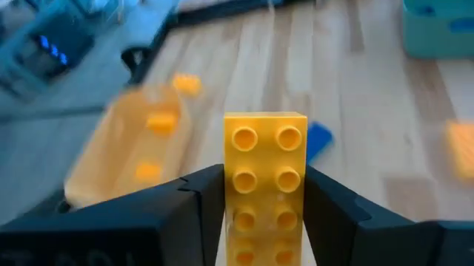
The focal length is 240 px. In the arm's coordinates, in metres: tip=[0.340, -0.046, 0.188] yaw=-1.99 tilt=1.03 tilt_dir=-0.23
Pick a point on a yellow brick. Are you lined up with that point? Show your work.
Yellow brick: at (264, 135)
Where the gripper would land if it went straight down: (261, 176)
Gap right in the image: about 0.006 m
Gap up in the image: about 0.005 m
Image right, in the arm's axes = (cos(yaw), sin(yaw)) = (cos(-1.99), sin(-1.99)) = (-0.407, -0.913)
Image up, in the arm's axes = (-sin(yaw), cos(yaw)) = (0.913, -0.407)
Move = gap right * image right + gap up * image up = 0.006 * (-0.407, -0.913) + 0.005 * (0.913, -0.407) = (0.002, -0.008) m
New position = tip + move = (0.340, -0.046) + (0.002, -0.008) = (0.342, -0.054) m
Distance to move = sqrt(0.002^2 + (-0.008)^2) = 0.008 m
Lined up (within 0.02 m)? 0.008 < 0.02, so yes
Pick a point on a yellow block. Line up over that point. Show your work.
Yellow block: at (460, 130)
Where the gripper would land if it went straight down: (261, 176)
Gap right in the image: about 0.192 m
Gap up in the image: about 0.114 m
Image right, in the arm's axes = (cos(yaw), sin(yaw)) = (cos(-1.99), sin(-1.99)) = (-0.407, -0.913)
Image up, in the arm's axes = (-sin(yaw), cos(yaw)) = (0.913, -0.407)
Move = gap right * image right + gap up * image up = 0.192 * (-0.407, -0.913) + 0.114 * (0.913, -0.407) = (0.026, -0.222) m
New position = tip + move = (0.340, -0.046) + (0.026, -0.222) = (0.366, -0.268) m
Distance to move = sqrt(0.026^2 + (-0.222)^2) = 0.224 m
Lined up before moving (within 0.02 m)? 0.224 >= 0.02, so no
